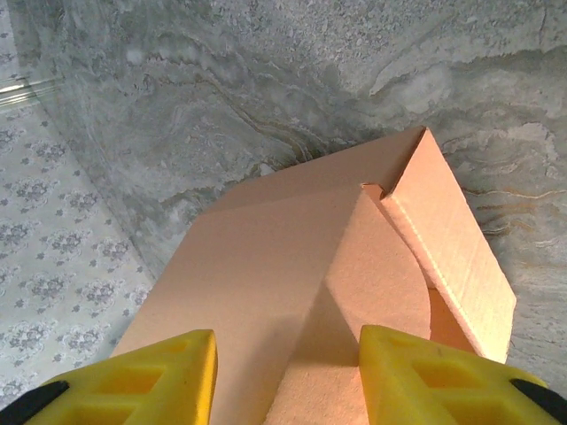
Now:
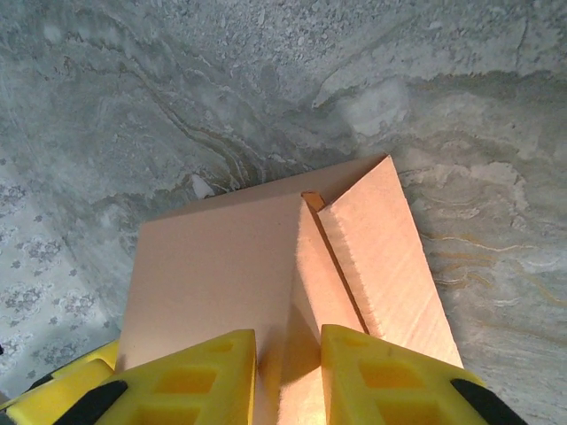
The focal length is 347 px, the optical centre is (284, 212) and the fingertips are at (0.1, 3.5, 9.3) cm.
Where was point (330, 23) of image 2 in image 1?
[384, 25]
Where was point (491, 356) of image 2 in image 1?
[536, 294]
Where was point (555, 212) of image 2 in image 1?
out of view
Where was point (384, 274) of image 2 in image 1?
[439, 236]
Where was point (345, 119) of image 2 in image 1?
[399, 102]
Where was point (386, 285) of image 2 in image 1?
[443, 244]
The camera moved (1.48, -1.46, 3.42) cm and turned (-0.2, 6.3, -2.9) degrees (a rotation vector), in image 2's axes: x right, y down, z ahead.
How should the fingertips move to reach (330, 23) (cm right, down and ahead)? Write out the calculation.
Same point in image 1: (384, 25)
Lens distortion: small
Corrected for the turn = (384, 25) rotated by (0.2, -6.3, 2.9) degrees = (353, 33)
Disparity in x = 353 - 330 = 23 px
Pixels from centre = 353 - 284 = 69 px
Depth = (focal length · move right - pixels from centre · move ahead) / disparity = (347 · 1.48 - 69 · 3.42) / 23 = (513.56 - 235.98) / 23 = 277.58 / 23 = 12.1 cm
Right of the camera = (x - centre x) · depth / focal length = (330 - 284) · 12.1 / 347 = 1.6 cm
Down from the camera = (y - centre y) · depth / focal length = (23 - 212) · 12.1 / 347 = -6.6 cm
From the fingertips = (right, down, depth) - fingertips = (1.6, -6.6, 12.1) - (0.1, 3.5, 9.3) = (1.5, -10.1, 2.8) cm
Between the fingers? no
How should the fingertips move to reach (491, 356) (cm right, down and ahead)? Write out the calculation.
Same point in image 1: (536, 294)
Lens distortion: small
Corrected for the turn = (536, 294) rotated by (0.2, -6.3, 2.9) degrees = (478, 298)
Disparity in y = 298 - 356 = -58 px
Pixels from centre = 298 - 212 = 86 px
Depth = (focal length · move down - pixels from centre · move ahead) / disparity = (347 · (-1.46) - 86 · 3.42) / (-58) = (-506.62 - 294.12) / (-58) = -800.74 / (-58) = 13.8 cm
Right of the camera = (x - centre x) · depth / focal length = (491 - 284) · 13.8 / 347 = 8.2 cm
Down from the camera = (y - centre y) · depth / focal length = (356 - 212) · 13.8 / 347 = 5.7 cm
From the fingertips = (right, down, depth) - fingertips = (8.2, 5.7, 13.8) - (0.1, 3.5, 9.3) = (8.1, 2.2, 4.5) cm
Between the fingers? no
